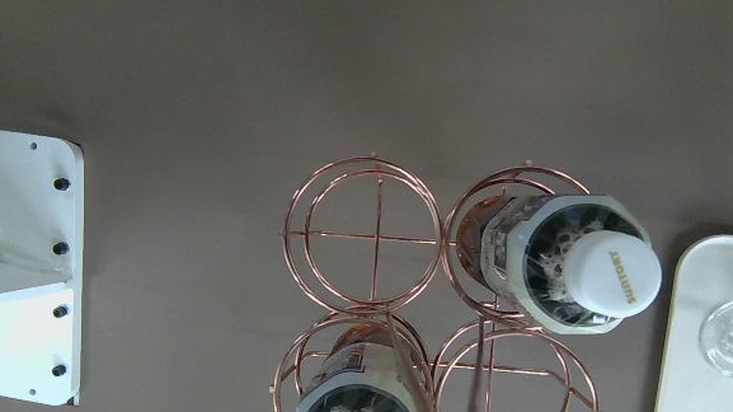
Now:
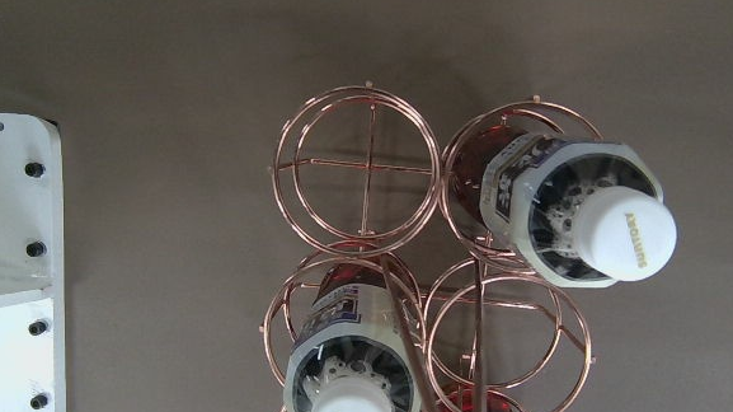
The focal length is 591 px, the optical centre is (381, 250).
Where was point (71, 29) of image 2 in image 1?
[95, 69]
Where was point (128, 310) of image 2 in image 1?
[135, 303]
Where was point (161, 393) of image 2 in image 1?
[159, 371]
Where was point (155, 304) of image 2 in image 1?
[157, 300]
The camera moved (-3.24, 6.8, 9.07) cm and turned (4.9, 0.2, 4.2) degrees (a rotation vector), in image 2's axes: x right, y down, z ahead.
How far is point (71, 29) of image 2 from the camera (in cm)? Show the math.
In image 1: (95, 69)
Lens distortion: small
With the camera's turn undone = (95, 69) rotated by (-4.9, -0.2, -4.2) degrees = (88, 144)
Shift in y = 144 - 29 = 115 px
Pixels from centre = 144 - 250 = -106 px
Depth = (focal length * move down - pixels from centre * move ahead) / shift = (591 * 6.8 - (-106) * 9.07) / 115 = (4018.8 - (-961.42)) / 115 = 4980.22 / 115 = 43.3 cm
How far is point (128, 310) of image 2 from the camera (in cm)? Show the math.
In image 1: (135, 303)
Lens distortion: small
With the camera's turn undone = (135, 303) rotated by (-4.9, -0.2, -4.2) degrees = (136, 373)
Shift in y = 373 - 310 = 63 px
Pixels from centre = 373 - 250 = 123 px
Depth = (focal length * move down - pixels from centre * move ahead) / shift = (591 * 6.8 - 123 * 9.07) / 63 = (4018.8 - 1115.61) / 63 = 2903.19 / 63 = 46.1 cm
